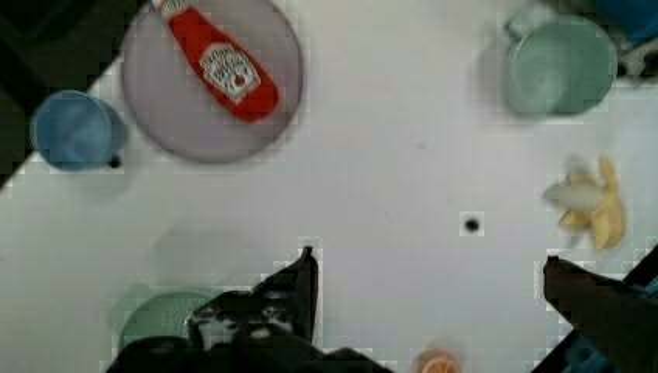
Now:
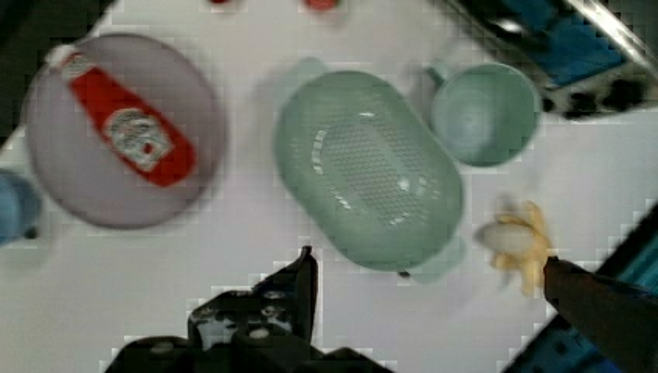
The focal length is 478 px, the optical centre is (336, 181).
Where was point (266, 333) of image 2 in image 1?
on the gripper
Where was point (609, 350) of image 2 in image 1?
on the gripper
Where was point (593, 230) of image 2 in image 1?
[499, 293]
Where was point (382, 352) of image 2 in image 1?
out of view
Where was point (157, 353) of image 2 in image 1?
on the gripper
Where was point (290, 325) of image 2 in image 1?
on the gripper
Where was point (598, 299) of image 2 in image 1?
on the gripper
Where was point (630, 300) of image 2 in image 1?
on the gripper
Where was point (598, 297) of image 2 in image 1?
on the gripper
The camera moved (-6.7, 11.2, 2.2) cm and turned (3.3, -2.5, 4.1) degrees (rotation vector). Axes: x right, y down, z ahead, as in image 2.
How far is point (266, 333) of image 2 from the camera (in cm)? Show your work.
In image 1: it moves with the camera, so can't triangulate
Depth by eye: about 10.1 cm
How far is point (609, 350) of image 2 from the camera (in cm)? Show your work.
In image 1: it moves with the camera, so can't triangulate
Depth by eye: about 13.3 cm
